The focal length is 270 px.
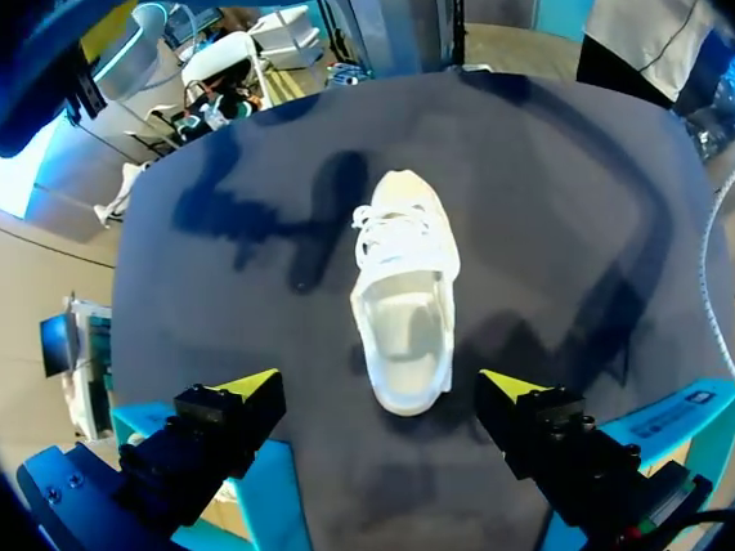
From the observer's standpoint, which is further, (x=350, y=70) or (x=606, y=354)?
(x=350, y=70)

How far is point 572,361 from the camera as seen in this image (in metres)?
0.276

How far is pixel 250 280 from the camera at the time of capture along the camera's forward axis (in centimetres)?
41.4

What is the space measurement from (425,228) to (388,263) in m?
0.089

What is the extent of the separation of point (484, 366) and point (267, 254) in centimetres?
35.7

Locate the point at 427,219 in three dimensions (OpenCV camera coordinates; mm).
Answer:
(63, -59, 276)

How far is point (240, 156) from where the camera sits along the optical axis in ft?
1.579

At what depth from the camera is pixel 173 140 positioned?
1345 millimetres

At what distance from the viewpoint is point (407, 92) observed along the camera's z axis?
0.415m

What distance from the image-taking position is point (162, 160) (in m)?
0.586

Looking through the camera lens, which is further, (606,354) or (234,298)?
(234,298)

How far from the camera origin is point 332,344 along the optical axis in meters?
0.361

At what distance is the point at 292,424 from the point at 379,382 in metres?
0.201

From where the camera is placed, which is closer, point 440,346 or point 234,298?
point 440,346

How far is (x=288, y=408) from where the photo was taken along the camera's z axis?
358 millimetres

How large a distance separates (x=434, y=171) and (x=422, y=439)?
376 millimetres

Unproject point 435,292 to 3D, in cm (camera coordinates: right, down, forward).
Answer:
(6.0, 1.5, 23.3)
